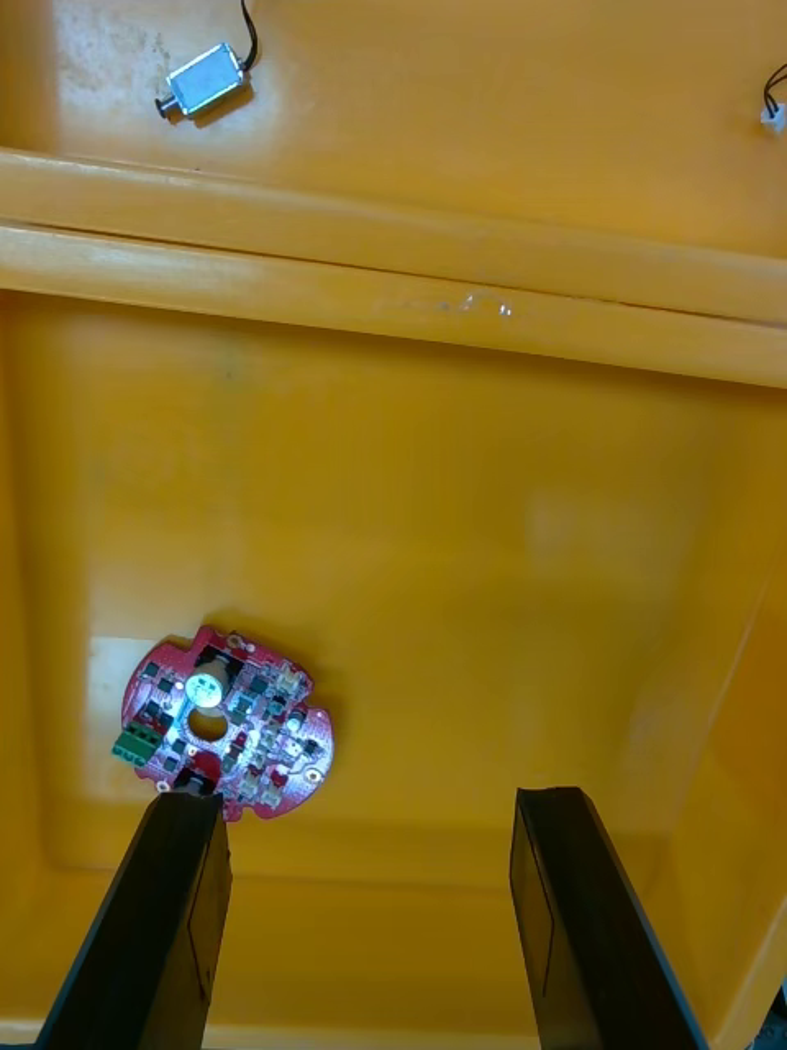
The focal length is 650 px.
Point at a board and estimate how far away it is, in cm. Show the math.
Location: (225, 742)
Endpoints: (128, 683), (331, 768)
Size in pixels = sqrt((331 - 128)^2 + (768 - 683)^2) = 220 px
Actual size: about 9.2 cm
Distance from the camera = focal length * actual size / size in pixels = 650 * 9.2 / 220 = 27.2 cm
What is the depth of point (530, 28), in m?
0.19
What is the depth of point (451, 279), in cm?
15.7
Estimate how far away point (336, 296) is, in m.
0.16
